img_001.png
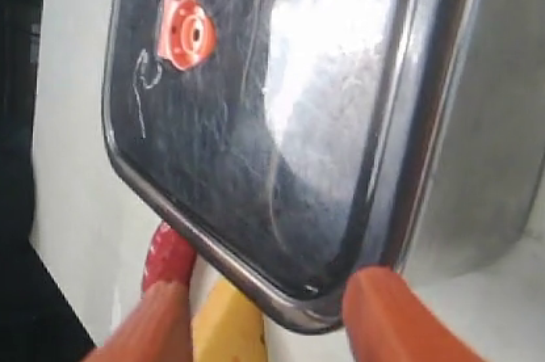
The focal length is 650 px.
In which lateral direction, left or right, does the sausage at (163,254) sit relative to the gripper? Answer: Left
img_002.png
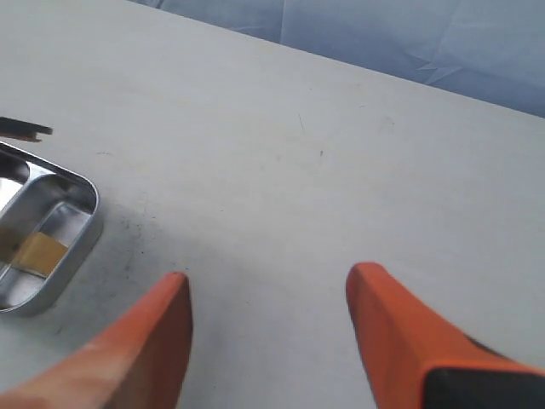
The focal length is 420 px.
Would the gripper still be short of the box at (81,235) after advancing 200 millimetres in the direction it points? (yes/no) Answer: Yes
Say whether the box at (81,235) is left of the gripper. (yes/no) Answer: Yes
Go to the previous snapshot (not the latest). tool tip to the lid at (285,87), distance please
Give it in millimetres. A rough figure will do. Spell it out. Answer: Ninety-two millimetres
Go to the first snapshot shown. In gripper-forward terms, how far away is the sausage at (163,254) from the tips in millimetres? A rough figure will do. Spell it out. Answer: Two hundred sixty-two millimetres
